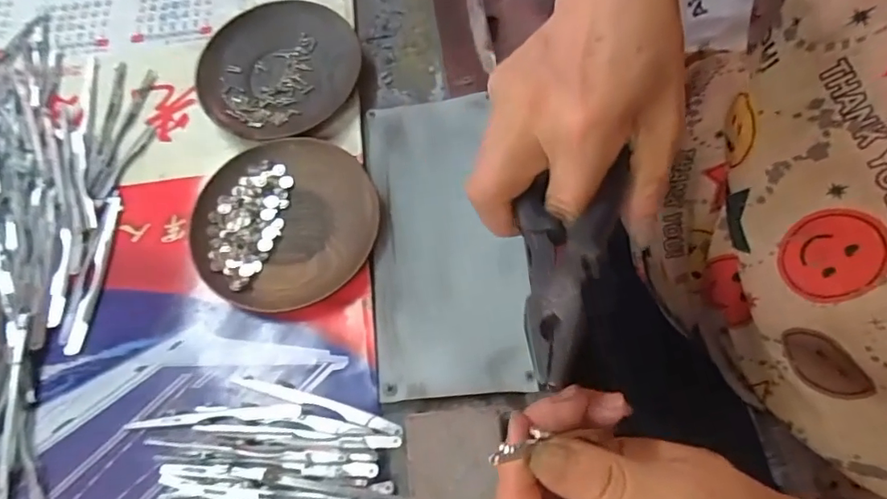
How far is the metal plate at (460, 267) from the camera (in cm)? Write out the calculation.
Edges: (436, 102), (458, 397)
Actual size ≈ 18.4 cm
Size in the image = sqrt((458 - 436)^2 + (397 - 102)^2) = 296 px
Focal length ≈ 520 px
Depth = focal length * actual size / size in the image = 520 * 18.4 / 296 = 32.3 cm
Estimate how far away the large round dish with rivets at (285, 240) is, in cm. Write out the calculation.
Edges: (190, 225), (379, 225)
Actual size ≈ 12.0 cm
Size in the image = 379 - 190 = 189 px
Depth = focal length * actual size / size in the image = 520 * 12.0 / 189 = 33.0 cm
